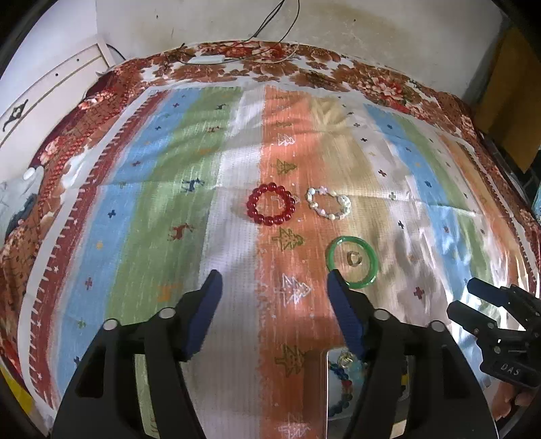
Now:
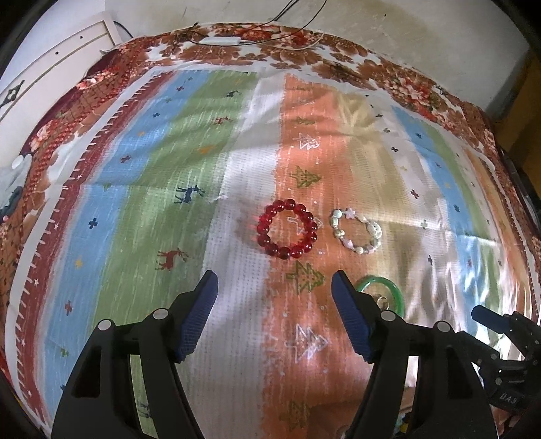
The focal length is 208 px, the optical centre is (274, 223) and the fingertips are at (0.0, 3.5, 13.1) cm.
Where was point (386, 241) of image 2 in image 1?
[356, 210]
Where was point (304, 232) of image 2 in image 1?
[284, 206]
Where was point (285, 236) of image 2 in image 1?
[269, 210]
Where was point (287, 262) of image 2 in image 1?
[272, 228]
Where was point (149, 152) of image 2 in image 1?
[156, 156]
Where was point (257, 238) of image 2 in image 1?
[247, 212]
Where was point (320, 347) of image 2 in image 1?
[304, 293]
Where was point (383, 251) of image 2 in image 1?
[353, 217]
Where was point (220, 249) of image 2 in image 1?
[219, 221]
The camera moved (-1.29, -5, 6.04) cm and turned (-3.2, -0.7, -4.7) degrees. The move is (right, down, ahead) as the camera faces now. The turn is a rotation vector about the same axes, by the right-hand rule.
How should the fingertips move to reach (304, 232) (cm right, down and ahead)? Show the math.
Same point in image 1: (284, 206)
Lens distortion: small
With the camera's turn undone = (284, 206) rotated by (3.2, 0.7, 4.7) degrees = (288, 195)
Disparity in y = 195 − 232 = -37 px
Pixels from centre = 195 − 223 = -28 px
Depth = (focal length × move down − pixels from centre × move ahead) ÷ disparity = (208 × (-5) − (-28) × 6.04) ÷ (-37) = (-1040 − (-169.12)) ÷ (-37) = -870.88 ÷ (-37) = 23.5 cm
Right of the camera = (x − centre x) × depth ÷ focal length = (304 − 274) × 23.5 ÷ 208 = 3.4 cm
Down from the camera = (y − centre y) × depth ÷ focal length = (232 − 223) × 23.5 ÷ 208 = 1.0 cm
Offset = (right, down, depth) − fingertips = (3.4, 1.0, 23.5) − (0.0, 3.5, 13.1) = (3.4, -2.5, 10.4) cm
Between the fingers? no
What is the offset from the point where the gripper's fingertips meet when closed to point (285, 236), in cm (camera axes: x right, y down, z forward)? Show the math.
Same point in image 1: (269, 210)
Lens distortion: small
With the camera's turn undone = (269, 210) rotated by (3.2, 0.7, 4.7) degrees = (273, 198)
Disparity in y = 198 − 236 = -38 px
Pixels from centre = 198 − 223 = -25 px
Depth = (focal length × move down − pixels from centre × move ahead) ÷ disparity = (208 × (-5) − (-25) × 6.04) ÷ (-38) = (-1040 − (-151)) ÷ (-38) = -889 ÷ (-38) = 23.4 cm
Right of the camera = (x − centre x) × depth ÷ focal length = (285 − 274) × 23.4 ÷ 208 = 1.2 cm
Down from the camera = (y − centre y) × depth ÷ focal length = (236 − 223) × 23.4 ÷ 208 = 1.5 cm
Offset = (right, down, depth) − fingertips = (1.2, 1.5, 23.4) − (0.0, 3.5, 13.1) = (1.2, -2.0, 10.3) cm
Between the fingers? no
